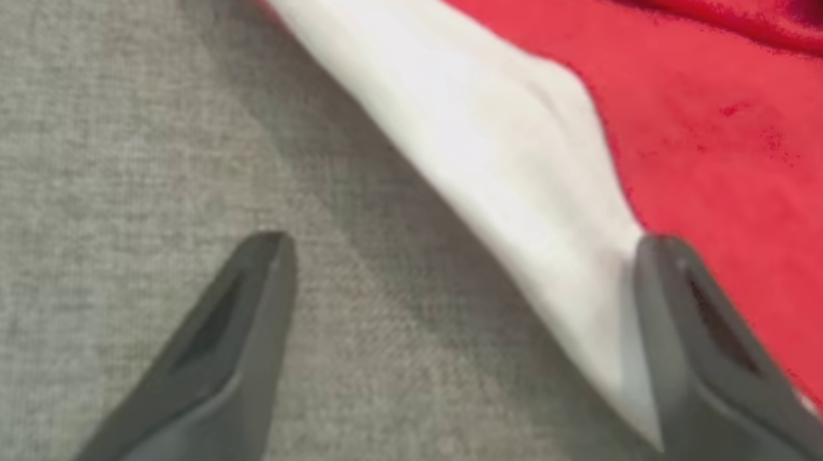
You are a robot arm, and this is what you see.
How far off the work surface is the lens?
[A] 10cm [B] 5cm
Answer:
A
